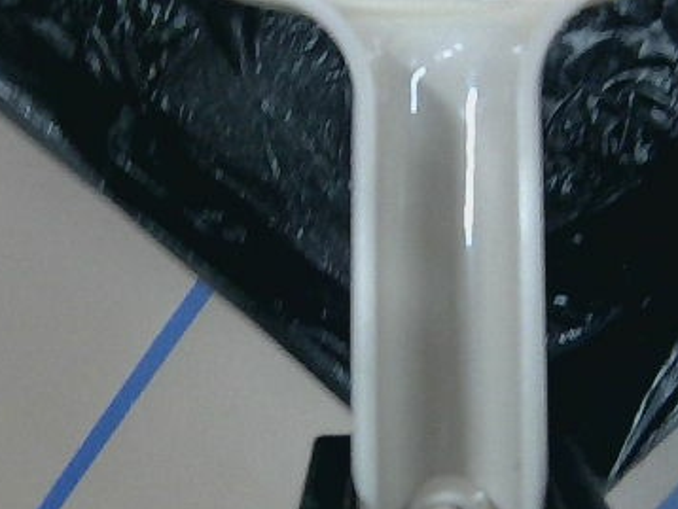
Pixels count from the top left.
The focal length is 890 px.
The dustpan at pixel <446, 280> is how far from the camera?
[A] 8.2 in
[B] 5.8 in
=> B
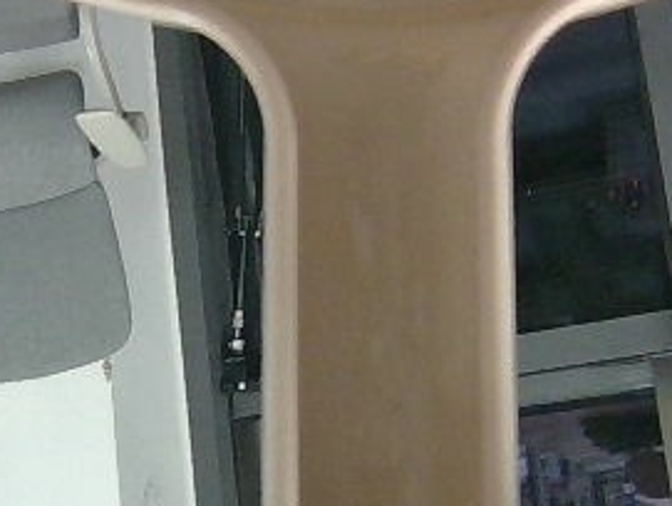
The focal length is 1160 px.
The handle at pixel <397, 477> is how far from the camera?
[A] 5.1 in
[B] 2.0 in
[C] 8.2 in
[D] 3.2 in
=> A
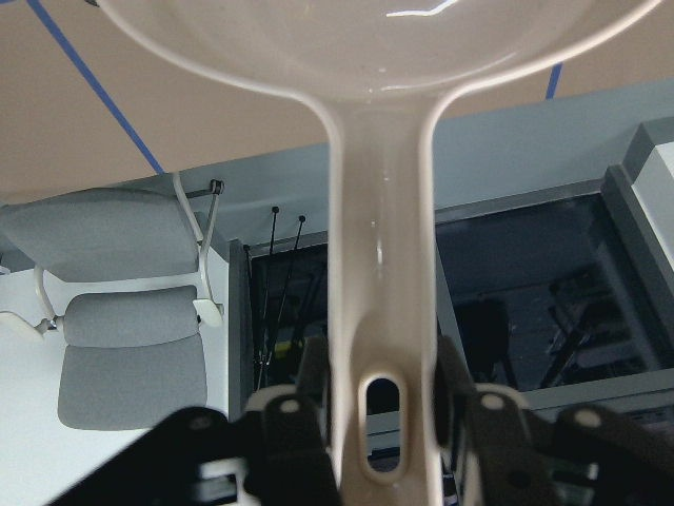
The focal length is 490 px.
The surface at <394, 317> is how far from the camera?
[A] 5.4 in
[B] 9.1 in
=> A
